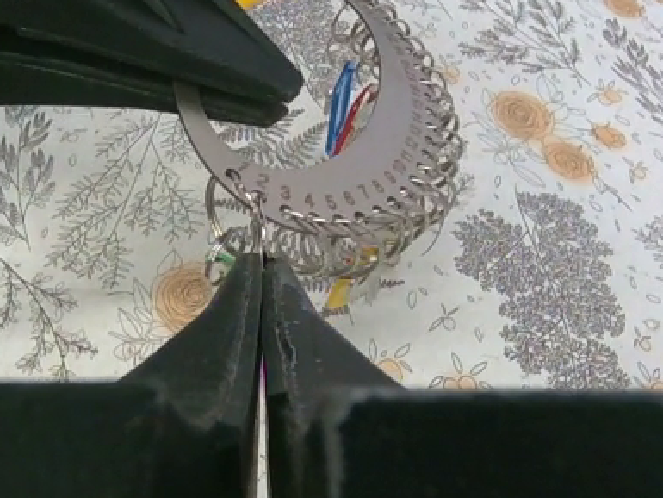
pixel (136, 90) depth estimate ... 165mm
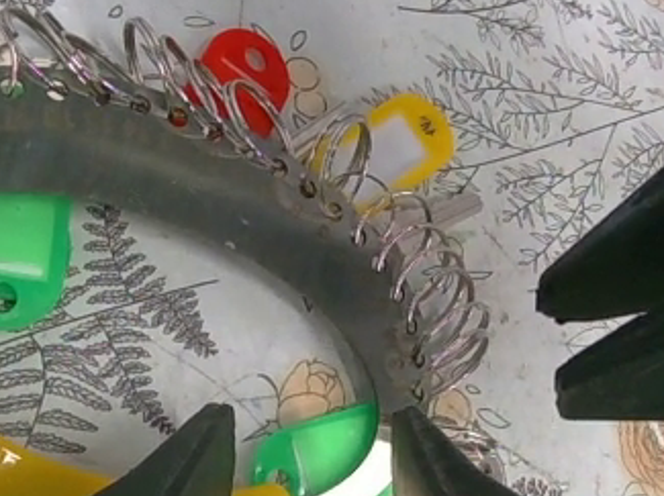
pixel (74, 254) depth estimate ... 160mm
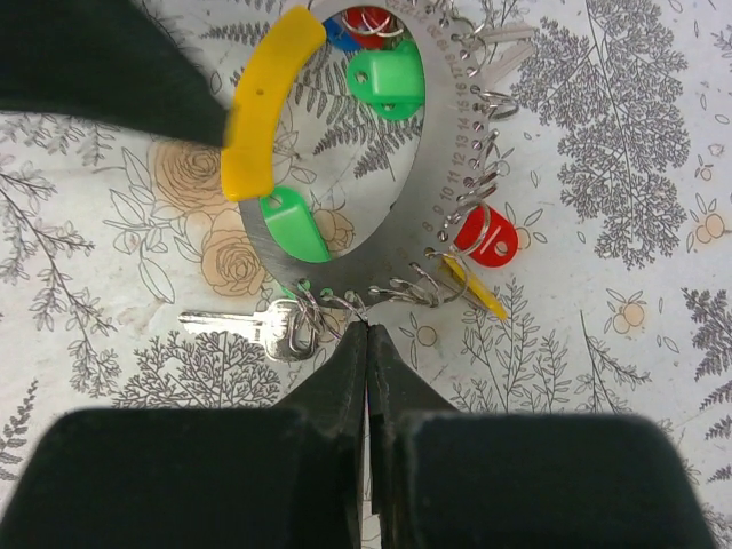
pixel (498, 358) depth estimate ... 184mm
